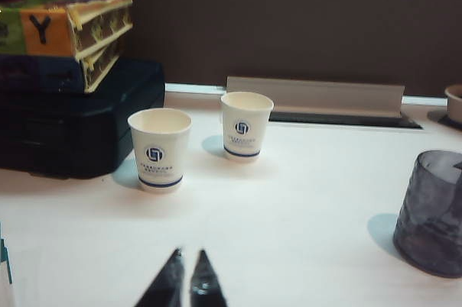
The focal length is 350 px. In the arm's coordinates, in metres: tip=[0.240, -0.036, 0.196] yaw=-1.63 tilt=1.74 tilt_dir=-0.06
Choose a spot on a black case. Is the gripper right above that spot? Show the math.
Black case: at (47, 134)
Where the gripper would land: below the picture
Offset right in the picture ≈ -0.198 m
Offset up in the picture ≈ 0.308 m
Picture right, in the arm's axes = (cos(yaw), sin(yaw)) = (cos(-1.63), sin(-1.63)) = (-0.059, -0.998)
Picture up, in the arm's axes = (-sin(yaw), cos(yaw)) = (0.998, -0.059)
Move = offset right × picture right + offset up × picture up = -0.198 × (-0.059, -0.998) + 0.308 × (0.998, -0.059) = (0.319, 0.179) m
Goal = tip + move = (0.240, -0.036) + (0.319, 0.179) = (0.559, 0.143) m
Distance to move = √(0.319² + 0.179²) = 0.366 m
Lined up (within 0.02 m)? 0.366 ≥ 0.02, so no
